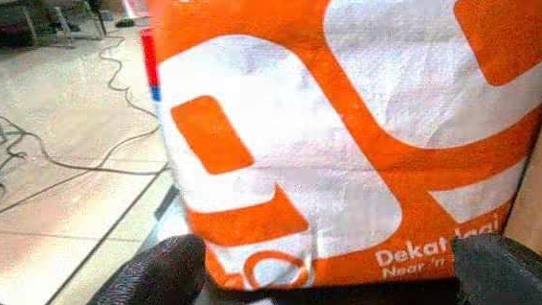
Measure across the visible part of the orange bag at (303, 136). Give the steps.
Real size: about 25.3 cm
Opposite edges: (165, 136), (534, 136)
Apparent size = 534 - 165 = 369 px
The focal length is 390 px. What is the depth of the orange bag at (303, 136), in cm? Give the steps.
Distance from the camera = focal length * real size / apparent size = 390 * 25.3 / 369 = 26.7 cm
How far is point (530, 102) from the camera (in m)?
0.246
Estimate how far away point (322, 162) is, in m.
0.271
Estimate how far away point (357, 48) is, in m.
0.233
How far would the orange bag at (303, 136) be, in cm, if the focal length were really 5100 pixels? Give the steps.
Distance from the camera = focal length * real size / apparent size = 5100 * 25.3 / 369 = 349.7 cm
